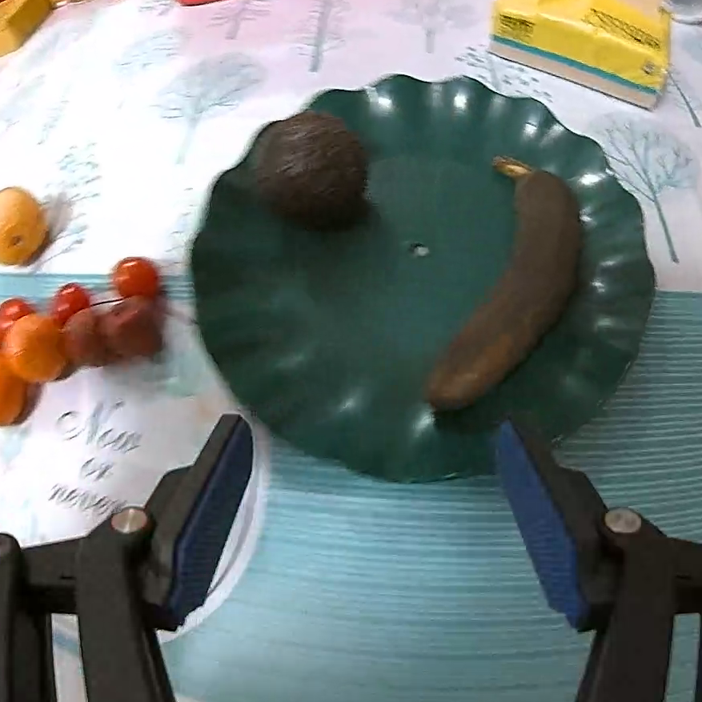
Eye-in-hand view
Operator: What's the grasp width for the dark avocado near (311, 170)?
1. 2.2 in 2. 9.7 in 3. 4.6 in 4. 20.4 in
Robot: 1
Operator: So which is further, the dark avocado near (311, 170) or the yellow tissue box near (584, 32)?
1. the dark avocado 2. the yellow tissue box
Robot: 2
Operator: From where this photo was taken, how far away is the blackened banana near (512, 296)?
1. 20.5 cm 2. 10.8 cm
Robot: 1
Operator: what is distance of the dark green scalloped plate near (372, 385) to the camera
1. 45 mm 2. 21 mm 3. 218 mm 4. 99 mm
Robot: 3
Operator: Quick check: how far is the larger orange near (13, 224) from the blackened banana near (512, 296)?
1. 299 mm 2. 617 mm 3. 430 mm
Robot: 1
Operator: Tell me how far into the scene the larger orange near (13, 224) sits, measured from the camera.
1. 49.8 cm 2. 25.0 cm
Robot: 2
